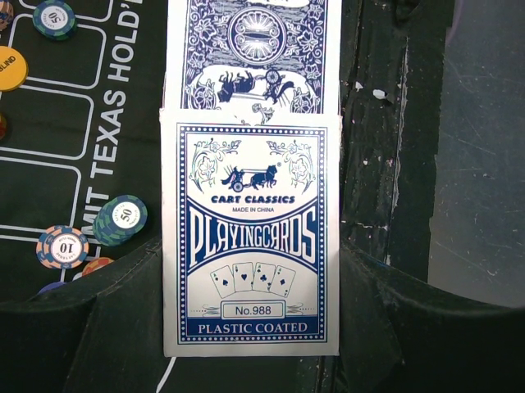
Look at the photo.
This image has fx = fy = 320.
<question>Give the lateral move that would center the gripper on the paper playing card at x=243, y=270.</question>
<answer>0.3 centimetres left</answer>
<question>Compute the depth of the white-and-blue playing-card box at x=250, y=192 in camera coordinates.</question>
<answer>approx. 11.4 centimetres</answer>
